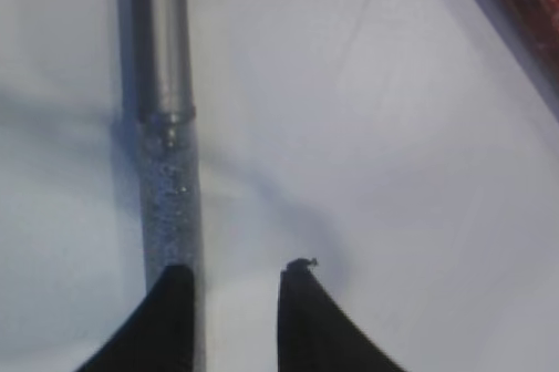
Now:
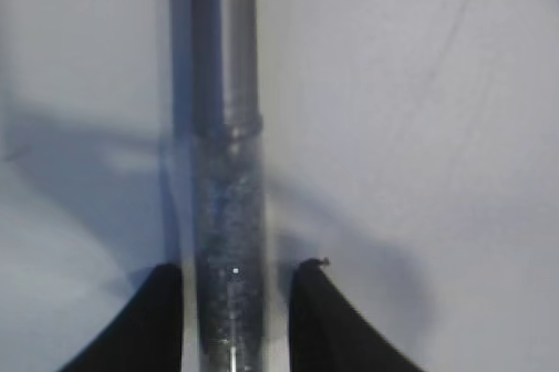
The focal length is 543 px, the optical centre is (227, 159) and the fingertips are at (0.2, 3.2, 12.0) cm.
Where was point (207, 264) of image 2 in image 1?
[148, 228]
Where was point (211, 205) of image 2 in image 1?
[152, 177]
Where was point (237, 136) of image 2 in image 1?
[173, 122]
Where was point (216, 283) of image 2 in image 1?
[156, 247]
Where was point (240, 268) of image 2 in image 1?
[175, 234]
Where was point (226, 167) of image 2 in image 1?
[163, 147]
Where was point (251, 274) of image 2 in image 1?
[184, 239]
